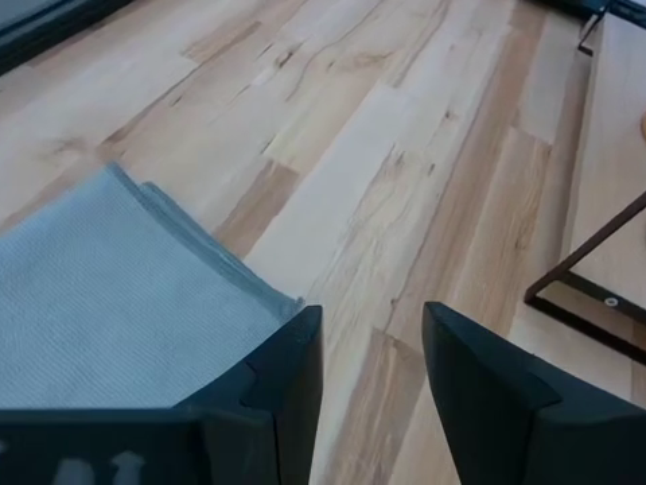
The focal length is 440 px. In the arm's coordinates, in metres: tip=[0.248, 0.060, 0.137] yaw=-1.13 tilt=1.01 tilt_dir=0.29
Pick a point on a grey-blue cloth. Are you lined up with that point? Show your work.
Grey-blue cloth: pixel (94, 314)
Going straight down, the gripper lands at: (285, 450)
Offset right in the image ≈ -0.105 m
Offset up in the image ≈ 0.054 m
Image right, in the arm's axes = (cos(yaw), sin(yaw)) = (cos(-1.13), sin(-1.13)) = (0.427, -0.904)
Image up, in the arm's axes = (-sin(yaw), cos(yaw)) = (0.904, 0.427)
Move = offset right * image right + offset up * image up = -0.105 * (0.427, -0.904) + 0.054 * (0.904, 0.427) = (0.004, 0.118) m
New position = tip + move = (0.248, 0.060) + (0.004, 0.118) = (0.252, 0.178) m
Length of the move = sqrt(0.004^2 + 0.118^2) = 0.118 m
Lined up (within 0.02 m)? 0.118 >= 0.02, so no
